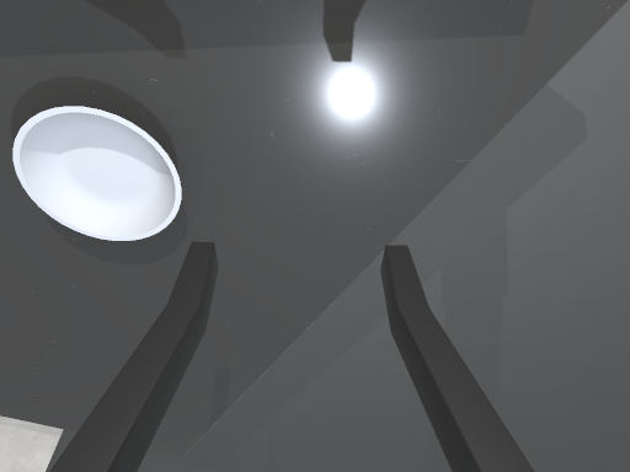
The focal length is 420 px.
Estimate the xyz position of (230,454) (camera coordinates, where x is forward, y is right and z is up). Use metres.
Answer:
(2.542, -0.504, -1.307)

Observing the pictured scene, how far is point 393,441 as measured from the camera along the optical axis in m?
2.492

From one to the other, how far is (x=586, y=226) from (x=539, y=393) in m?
1.132

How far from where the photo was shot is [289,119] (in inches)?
8.44

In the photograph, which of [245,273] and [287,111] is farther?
[245,273]

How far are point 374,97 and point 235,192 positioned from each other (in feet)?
0.303

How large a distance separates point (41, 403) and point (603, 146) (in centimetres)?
146.2

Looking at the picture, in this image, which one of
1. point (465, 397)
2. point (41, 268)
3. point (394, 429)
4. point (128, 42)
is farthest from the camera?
point (394, 429)

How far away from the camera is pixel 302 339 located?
5.992 feet

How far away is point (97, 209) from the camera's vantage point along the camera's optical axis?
0.784 feet

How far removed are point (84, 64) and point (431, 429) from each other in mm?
2616

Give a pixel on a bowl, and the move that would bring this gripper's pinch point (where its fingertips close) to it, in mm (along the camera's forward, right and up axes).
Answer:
[96, 173], offset (82, -112, 40)

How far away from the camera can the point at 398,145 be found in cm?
22.5

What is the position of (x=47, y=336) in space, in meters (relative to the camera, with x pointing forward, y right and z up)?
(0.322, -0.203, -0.076)

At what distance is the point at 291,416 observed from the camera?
7.411 feet

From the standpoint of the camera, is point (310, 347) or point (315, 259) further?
point (310, 347)

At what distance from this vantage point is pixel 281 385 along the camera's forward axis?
6.754 feet

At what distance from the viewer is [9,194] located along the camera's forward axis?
239 millimetres
